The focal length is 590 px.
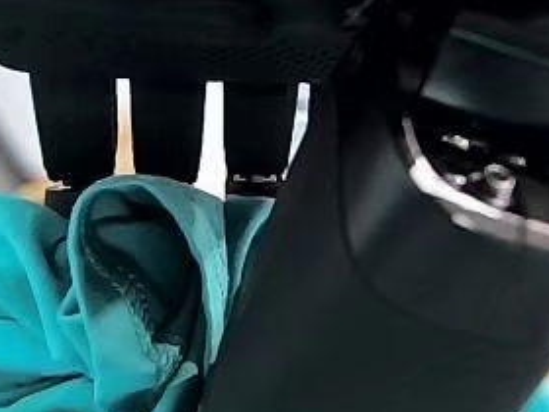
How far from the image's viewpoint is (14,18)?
5.9 cm

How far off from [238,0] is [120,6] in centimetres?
1.2

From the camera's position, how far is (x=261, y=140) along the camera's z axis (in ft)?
0.44

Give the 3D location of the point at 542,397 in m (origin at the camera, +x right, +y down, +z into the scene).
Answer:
(0.055, 0.039, 0.128)

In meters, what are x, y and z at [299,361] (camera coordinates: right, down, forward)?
(0.003, 0.018, 0.068)

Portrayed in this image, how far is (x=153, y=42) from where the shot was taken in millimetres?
73

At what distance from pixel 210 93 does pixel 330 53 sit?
72mm

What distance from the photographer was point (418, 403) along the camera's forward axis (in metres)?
0.07

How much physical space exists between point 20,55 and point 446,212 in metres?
0.06

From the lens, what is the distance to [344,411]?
69 millimetres

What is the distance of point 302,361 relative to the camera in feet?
0.22

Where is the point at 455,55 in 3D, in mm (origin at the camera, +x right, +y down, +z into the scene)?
(17, -14, 57)

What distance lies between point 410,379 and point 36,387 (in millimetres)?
65

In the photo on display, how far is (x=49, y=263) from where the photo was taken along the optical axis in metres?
0.10

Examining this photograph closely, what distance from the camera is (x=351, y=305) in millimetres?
62

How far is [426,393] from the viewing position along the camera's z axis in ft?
0.22

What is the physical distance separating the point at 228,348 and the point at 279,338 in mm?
11
